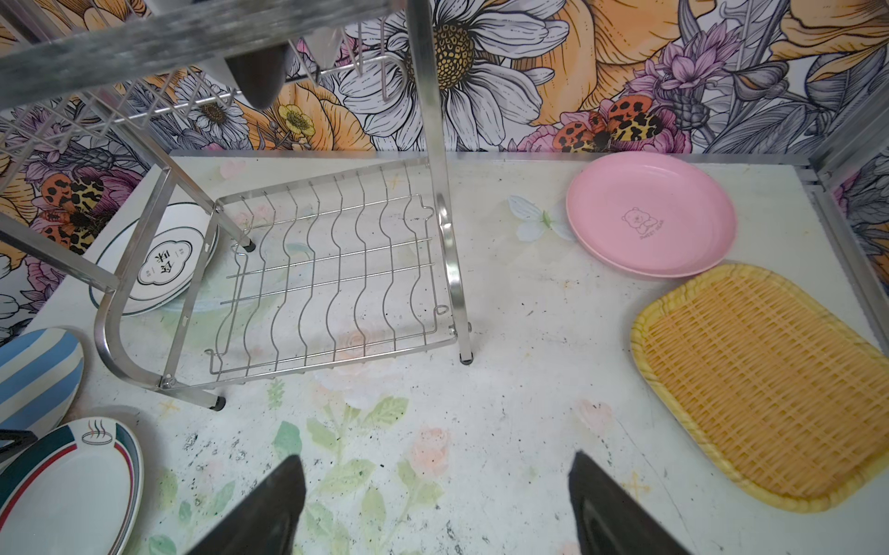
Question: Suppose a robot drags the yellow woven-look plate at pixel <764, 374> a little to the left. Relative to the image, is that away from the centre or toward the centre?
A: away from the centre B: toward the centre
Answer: B

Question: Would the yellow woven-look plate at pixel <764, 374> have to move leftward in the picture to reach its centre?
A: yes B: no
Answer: A

